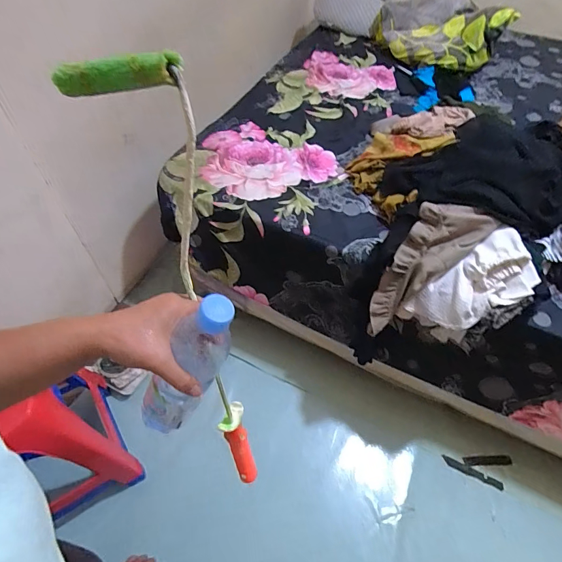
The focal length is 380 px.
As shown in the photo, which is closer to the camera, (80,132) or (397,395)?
(80,132)

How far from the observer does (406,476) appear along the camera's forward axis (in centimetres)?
115.5

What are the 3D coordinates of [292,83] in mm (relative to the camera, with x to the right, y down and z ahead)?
(40, -683, 1330)

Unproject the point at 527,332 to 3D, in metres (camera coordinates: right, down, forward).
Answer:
(0.550, 0.116, 0.855)

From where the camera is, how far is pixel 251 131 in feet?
3.91

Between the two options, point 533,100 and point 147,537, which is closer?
point 147,537

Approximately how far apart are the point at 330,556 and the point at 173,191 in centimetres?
106.3

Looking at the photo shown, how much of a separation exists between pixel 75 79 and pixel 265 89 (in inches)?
45.04

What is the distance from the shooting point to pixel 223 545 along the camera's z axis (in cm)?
103.9

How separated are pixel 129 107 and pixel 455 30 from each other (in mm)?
1151

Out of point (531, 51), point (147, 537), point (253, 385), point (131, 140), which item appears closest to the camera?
point (147, 537)

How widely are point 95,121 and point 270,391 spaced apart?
977mm

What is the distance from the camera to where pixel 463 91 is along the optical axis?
1343 mm

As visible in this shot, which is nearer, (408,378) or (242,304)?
(408,378)

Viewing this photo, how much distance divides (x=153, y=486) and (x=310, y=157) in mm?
1066

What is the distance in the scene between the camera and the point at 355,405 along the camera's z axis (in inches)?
50.32

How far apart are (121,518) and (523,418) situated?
1122 millimetres

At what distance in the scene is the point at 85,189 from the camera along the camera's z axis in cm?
127.2

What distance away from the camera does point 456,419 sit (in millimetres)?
1249

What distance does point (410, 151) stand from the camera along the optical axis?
99.0cm

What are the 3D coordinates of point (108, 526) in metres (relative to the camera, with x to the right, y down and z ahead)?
(-0.468, 0.667, 1.043)

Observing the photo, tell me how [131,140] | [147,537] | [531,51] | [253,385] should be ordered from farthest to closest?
[531,51] > [253,385] > [131,140] > [147,537]

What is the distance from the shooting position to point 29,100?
102.3 cm
